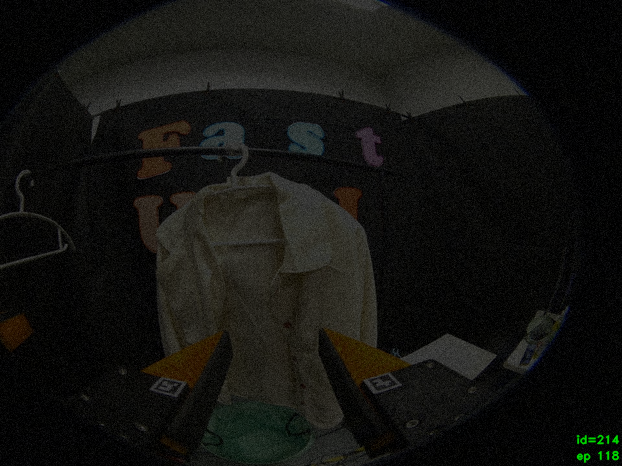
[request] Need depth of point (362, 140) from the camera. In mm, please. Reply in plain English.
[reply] Looks like 1089 mm.
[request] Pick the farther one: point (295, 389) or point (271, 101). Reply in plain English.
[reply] Probably point (271, 101).
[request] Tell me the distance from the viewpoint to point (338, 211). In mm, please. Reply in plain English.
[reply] Around 291 mm.
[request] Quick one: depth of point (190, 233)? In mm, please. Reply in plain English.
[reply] I'd estimate 320 mm.
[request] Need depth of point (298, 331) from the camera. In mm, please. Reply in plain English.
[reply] Somewhere near 328 mm.
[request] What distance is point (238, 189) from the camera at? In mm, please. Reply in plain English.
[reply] 322 mm.
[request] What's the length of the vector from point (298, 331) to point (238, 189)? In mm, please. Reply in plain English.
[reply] I get 299 mm.
